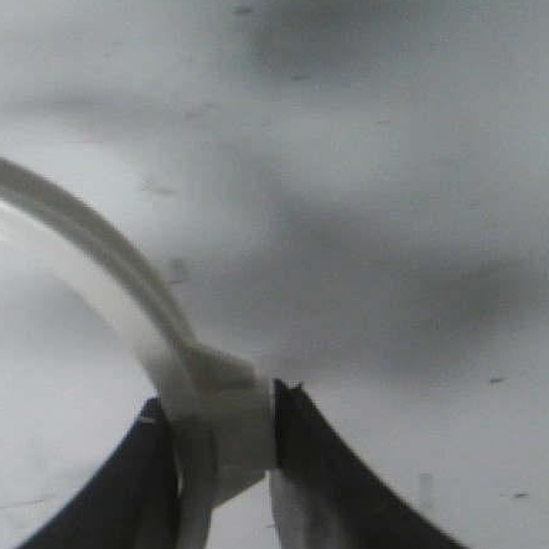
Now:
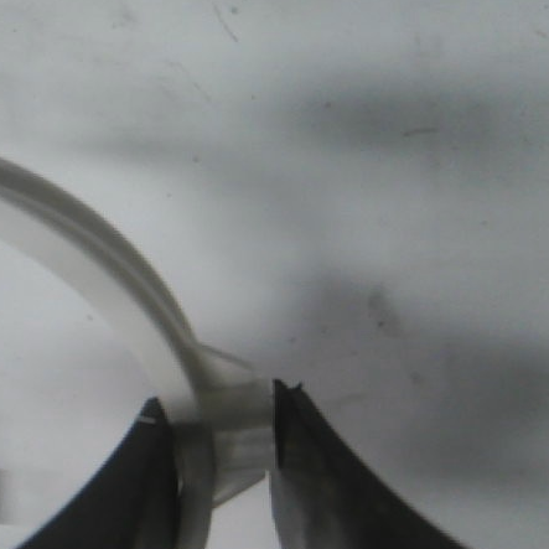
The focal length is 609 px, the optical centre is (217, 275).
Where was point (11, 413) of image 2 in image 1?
out of view
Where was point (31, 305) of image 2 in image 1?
out of view
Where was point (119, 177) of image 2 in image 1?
out of view
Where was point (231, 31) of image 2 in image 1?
out of view
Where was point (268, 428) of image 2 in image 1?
moved
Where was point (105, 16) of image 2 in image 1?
out of view
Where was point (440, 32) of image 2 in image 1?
out of view
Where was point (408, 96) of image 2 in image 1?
out of view
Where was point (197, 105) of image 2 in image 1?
out of view
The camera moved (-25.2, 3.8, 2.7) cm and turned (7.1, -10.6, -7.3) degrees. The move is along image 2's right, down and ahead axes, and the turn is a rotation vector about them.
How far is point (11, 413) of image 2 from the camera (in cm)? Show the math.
Match in image 1: out of view, so can't triangulate
Depth ~ 20.6 cm
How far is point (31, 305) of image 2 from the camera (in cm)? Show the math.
Match in image 1: out of view, so can't triangulate
Depth ~ 20.0 cm
